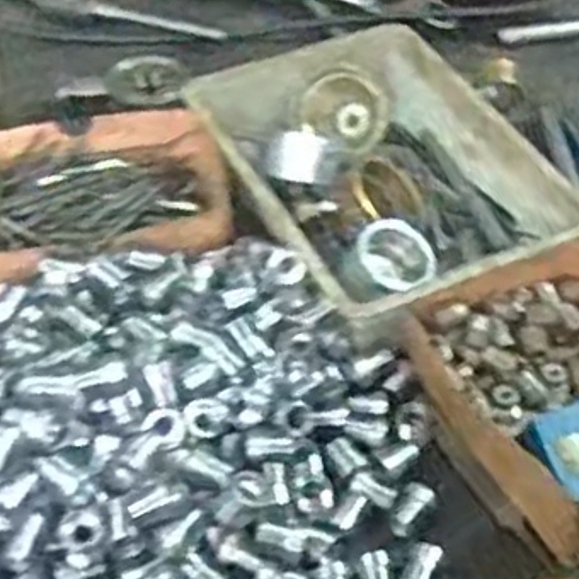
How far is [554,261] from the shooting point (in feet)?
2.127

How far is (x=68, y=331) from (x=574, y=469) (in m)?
0.284

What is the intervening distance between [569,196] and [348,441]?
0.206 meters

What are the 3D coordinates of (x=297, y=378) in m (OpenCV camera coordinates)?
(0.004, 0.048, 0.584)

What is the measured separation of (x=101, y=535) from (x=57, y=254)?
19.1 centimetres

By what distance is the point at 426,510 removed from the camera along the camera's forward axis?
0.553 m

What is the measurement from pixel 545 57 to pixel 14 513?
1.827 feet

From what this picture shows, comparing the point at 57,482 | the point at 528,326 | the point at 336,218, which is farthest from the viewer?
the point at 336,218

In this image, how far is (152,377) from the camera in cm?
55.5

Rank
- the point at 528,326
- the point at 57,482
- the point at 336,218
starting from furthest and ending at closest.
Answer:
1. the point at 336,218
2. the point at 528,326
3. the point at 57,482

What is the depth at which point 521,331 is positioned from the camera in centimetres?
62.0

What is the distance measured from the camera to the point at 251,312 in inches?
24.43

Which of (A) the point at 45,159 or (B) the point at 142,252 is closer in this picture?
(B) the point at 142,252

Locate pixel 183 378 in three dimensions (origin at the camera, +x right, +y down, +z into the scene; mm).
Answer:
(-55, 46, 575)

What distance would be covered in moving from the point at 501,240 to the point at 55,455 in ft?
0.987

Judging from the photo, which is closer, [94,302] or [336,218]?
[94,302]

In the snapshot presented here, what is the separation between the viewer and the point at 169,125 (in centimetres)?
75.9

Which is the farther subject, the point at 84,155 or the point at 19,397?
the point at 84,155

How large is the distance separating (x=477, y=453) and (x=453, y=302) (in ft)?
0.289

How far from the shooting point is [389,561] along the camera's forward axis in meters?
0.538

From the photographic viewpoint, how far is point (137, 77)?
81.3 cm

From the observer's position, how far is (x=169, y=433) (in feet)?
1.825

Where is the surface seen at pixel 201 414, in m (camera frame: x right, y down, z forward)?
(-0.044, 0.064, 0.566)
